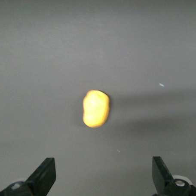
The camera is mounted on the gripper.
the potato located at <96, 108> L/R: left
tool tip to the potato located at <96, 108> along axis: 0.240 m
